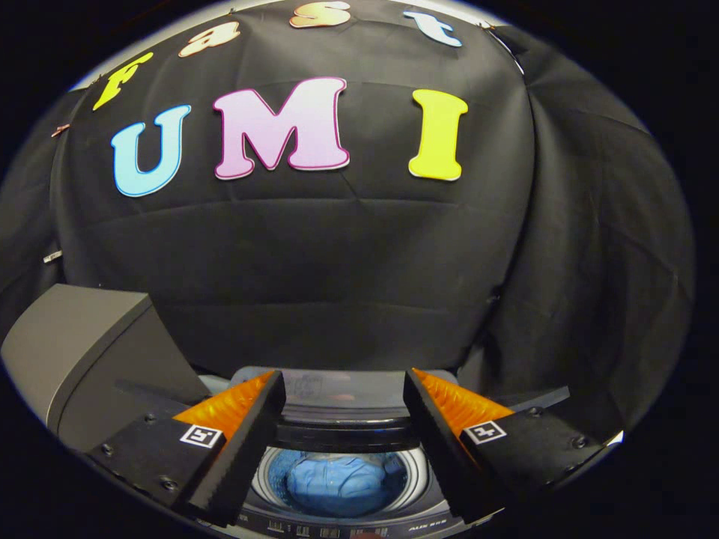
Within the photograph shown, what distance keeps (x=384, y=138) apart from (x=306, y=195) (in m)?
0.273

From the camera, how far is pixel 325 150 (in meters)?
0.560

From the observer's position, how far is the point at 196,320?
75.8 centimetres

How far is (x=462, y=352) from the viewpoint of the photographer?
1.021m

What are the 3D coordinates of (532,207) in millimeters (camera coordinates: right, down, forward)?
(596, -248, 661)

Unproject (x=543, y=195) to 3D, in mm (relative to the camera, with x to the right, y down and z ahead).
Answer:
(613, -289, 606)

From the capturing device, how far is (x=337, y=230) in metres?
0.674

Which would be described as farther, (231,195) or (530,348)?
(530,348)

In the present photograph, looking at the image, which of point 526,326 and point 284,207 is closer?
point 284,207

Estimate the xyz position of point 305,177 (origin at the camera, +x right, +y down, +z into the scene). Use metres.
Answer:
(-0.138, -0.280, 0.591)

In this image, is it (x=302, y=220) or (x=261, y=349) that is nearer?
(x=302, y=220)

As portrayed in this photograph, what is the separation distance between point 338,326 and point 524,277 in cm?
70.9

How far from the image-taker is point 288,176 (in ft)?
1.921

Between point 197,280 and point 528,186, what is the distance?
118.2cm

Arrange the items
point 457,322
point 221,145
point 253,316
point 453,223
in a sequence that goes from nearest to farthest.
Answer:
1. point 221,145
2. point 453,223
3. point 253,316
4. point 457,322

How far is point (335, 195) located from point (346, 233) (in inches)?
5.01

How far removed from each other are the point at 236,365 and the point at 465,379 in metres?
1.101

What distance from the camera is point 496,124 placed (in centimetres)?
54.4

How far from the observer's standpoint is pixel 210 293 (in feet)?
2.349

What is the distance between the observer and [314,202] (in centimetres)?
62.8

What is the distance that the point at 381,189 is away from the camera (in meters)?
0.631

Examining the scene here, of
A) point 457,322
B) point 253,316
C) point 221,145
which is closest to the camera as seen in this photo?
point 221,145

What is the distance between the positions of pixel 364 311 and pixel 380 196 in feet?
1.410
